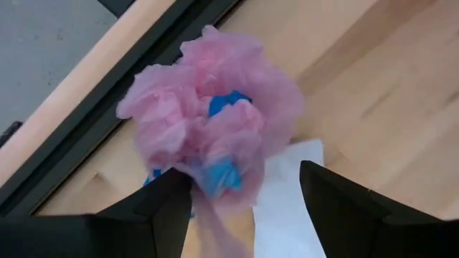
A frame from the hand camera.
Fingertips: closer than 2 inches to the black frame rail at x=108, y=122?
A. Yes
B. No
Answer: B.
